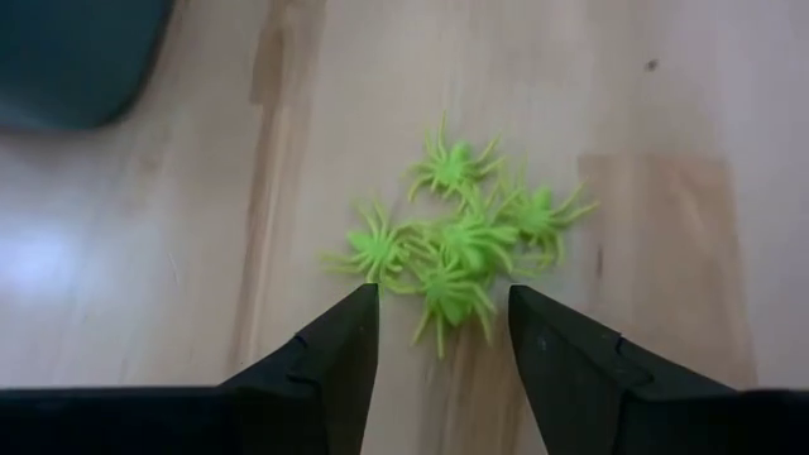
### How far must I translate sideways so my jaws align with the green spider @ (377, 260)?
left by 1.9 centimetres

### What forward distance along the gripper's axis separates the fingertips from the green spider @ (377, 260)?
1.5 centimetres

